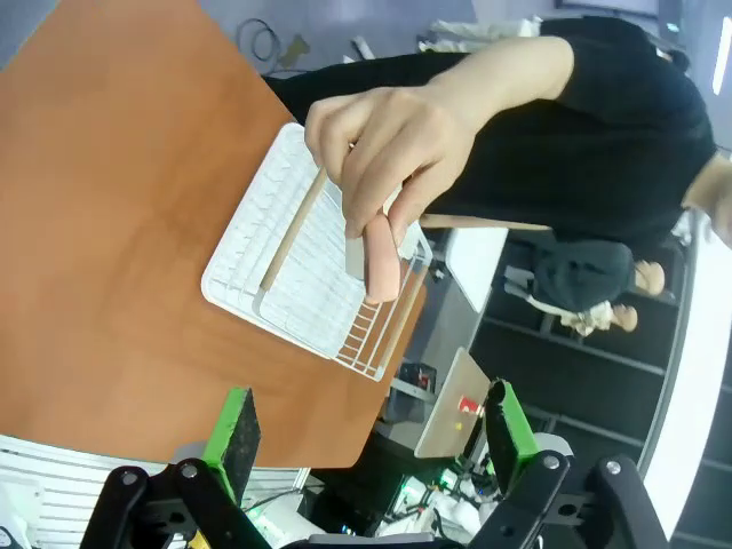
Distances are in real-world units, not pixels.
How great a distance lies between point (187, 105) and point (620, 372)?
15.915 ft

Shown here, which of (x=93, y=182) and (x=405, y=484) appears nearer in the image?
(x=93, y=182)

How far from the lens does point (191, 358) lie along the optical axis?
0.580 meters

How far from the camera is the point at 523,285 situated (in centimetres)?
270.2

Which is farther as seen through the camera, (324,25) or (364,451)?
(364,451)

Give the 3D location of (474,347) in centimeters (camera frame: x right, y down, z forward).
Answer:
(137.2, 82.8, 504.7)

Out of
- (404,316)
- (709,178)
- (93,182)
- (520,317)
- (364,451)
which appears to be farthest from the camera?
(520,317)

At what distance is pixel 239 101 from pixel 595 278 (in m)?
2.160

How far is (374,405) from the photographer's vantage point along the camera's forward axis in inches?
45.70

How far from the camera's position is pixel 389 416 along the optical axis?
253.0 centimetres

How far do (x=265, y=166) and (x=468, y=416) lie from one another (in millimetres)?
2351

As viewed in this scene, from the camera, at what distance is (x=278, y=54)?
1510 millimetres

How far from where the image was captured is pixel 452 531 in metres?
1.846

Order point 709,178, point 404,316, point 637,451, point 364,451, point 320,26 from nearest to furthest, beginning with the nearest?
point 709,178
point 404,316
point 320,26
point 364,451
point 637,451

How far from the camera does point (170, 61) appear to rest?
427 mm

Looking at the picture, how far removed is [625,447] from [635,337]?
125.8 cm

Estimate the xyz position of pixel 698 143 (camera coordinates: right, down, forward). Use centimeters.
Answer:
(53.2, -22.0, 48.0)

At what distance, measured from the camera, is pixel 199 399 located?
2.002 feet

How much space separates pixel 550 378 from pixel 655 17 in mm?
4160

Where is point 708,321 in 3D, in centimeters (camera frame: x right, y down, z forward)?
(377.3, 44.7, 341.3)

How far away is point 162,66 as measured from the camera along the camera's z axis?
1.383 feet

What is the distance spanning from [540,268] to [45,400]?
2.446m

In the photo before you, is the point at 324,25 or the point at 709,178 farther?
the point at 324,25
